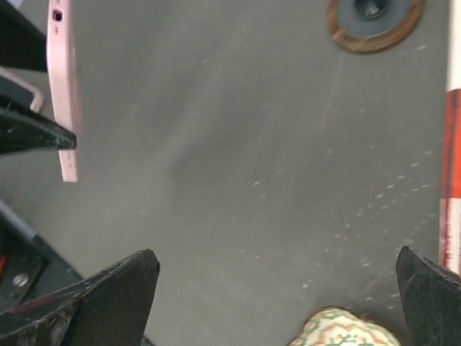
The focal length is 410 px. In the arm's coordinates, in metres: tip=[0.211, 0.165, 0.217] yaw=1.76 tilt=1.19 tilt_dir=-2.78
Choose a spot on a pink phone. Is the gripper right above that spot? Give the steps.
Pink phone: pixel (61, 51)
Going straight down, the gripper lands at: (376, 293)
Gap right in the image ~ -0.149 m
Gap up in the image ~ 0.136 m
Image right, in the arm's axes = (cos(yaw), sin(yaw)) = (cos(1.76), sin(1.76)) = (-0.188, 0.982)
Image up, in the arm's axes = (-sin(yaw), cos(yaw)) = (-0.982, -0.188)
Move = gap right * image right + gap up * image up = -0.149 * (-0.188, 0.982) + 0.136 * (-0.982, -0.188) = (-0.106, -0.172) m
New position = tip + move = (0.211, 0.165) + (-0.106, -0.172) = (0.105, -0.007) m
Distance to move = sqrt((-0.106)**2 + (-0.172)**2) = 0.202 m
Lined up (within 0.02 m)? 0.202 >= 0.02, so no
